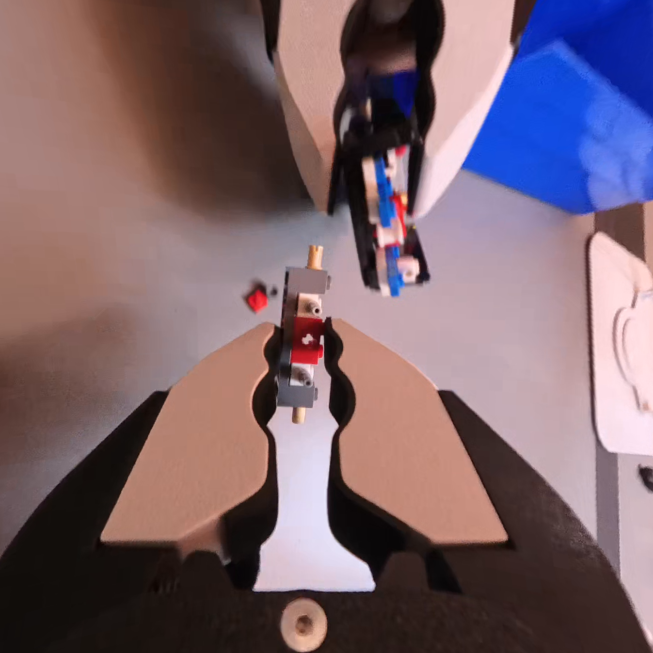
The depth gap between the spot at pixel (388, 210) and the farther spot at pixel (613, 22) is 29 cm.
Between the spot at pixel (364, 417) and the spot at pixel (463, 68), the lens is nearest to the spot at pixel (364, 417).
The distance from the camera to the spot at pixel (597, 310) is 41 cm.
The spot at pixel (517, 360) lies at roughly 33 cm from the camera.
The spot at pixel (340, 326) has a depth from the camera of 12 cm.
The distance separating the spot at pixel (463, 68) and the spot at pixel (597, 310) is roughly 37 cm.
